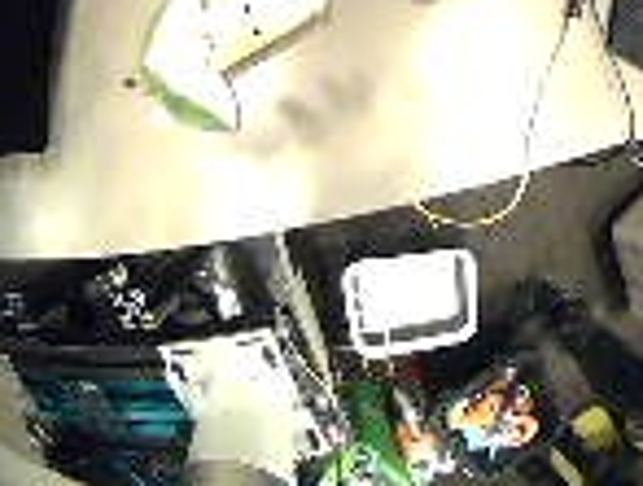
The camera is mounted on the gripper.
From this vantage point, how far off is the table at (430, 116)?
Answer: 35.7cm.
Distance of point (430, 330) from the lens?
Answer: 108.6cm.
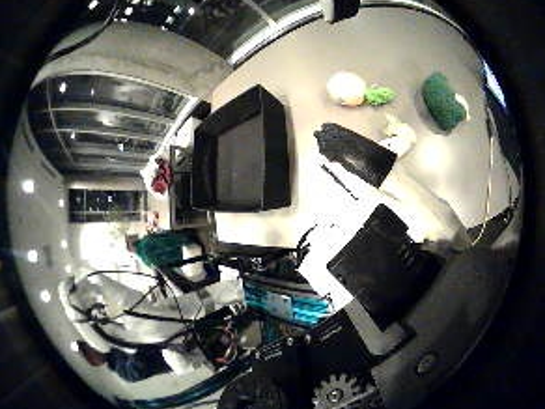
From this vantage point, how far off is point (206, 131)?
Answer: 58.2cm.
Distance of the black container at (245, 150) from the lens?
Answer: 54.7cm.
